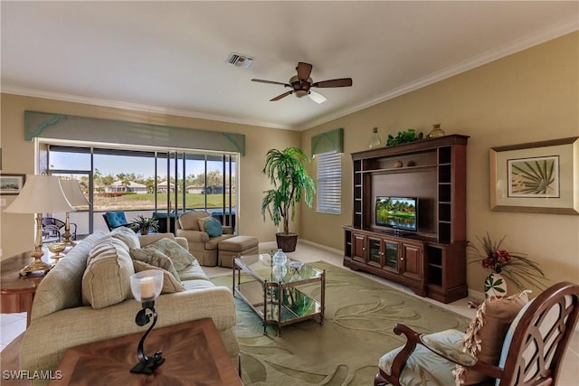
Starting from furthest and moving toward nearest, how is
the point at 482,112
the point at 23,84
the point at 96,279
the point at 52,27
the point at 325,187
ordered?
the point at 325,187 > the point at 23,84 > the point at 482,112 > the point at 52,27 > the point at 96,279

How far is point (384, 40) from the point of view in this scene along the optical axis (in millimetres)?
3002

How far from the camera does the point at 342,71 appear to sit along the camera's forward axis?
3775mm

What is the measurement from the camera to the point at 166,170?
5.89 meters

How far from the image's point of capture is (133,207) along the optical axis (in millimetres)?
6113

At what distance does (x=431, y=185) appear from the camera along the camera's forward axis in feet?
12.8

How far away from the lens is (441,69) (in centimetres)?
371

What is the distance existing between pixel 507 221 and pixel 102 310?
3.94 metres

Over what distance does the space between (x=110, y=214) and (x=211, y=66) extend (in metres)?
3.96

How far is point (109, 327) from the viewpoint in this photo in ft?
4.63

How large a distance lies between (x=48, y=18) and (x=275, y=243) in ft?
17.4

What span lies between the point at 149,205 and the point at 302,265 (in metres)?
4.32

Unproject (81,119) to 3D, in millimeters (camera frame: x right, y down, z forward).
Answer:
(-3677, -1298, 4828)

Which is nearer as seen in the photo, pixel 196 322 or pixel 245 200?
pixel 196 322

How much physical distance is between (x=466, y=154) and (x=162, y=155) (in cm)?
558

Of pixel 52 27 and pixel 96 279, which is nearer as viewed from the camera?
pixel 96 279

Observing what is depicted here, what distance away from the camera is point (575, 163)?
8.72ft

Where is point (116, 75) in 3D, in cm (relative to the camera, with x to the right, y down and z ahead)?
(-249, -169, 392)

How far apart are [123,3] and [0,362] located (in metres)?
3.05

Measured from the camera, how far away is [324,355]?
87.4 inches

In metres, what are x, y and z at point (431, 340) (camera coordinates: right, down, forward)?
(0.68, 0.71, 1.31)

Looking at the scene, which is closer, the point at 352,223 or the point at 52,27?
the point at 52,27

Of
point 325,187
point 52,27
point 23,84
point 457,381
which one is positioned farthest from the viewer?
point 325,187
